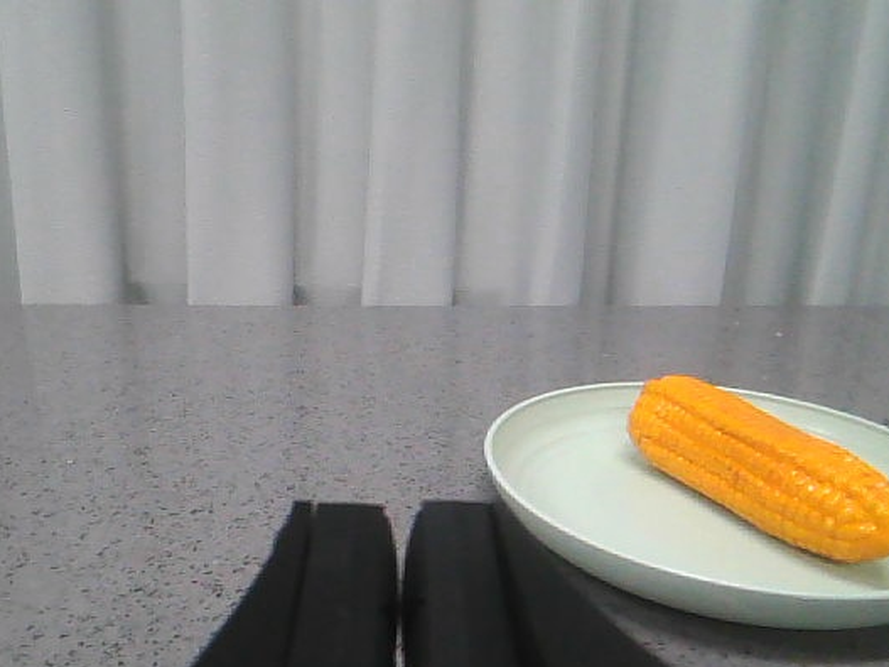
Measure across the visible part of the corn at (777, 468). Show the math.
Physical span ≈ 4.3 cm
Opposite edges: (752, 522), (797, 429)
Span in the image = √((797 − 752)² + (522 − 429)²) = 103 px
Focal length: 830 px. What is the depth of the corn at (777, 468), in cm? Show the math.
Distance from the camera = focal length × physical span / span in the image = 830 × 4.3 / 103 = 34.7 cm
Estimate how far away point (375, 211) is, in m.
0.70
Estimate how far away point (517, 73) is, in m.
0.68
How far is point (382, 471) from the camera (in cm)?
40.0
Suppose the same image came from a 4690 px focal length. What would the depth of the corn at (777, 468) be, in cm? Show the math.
Distance from the camera = focal length × physical span / span in the image = 4690 × 4.3 / 103 = 195.8 cm
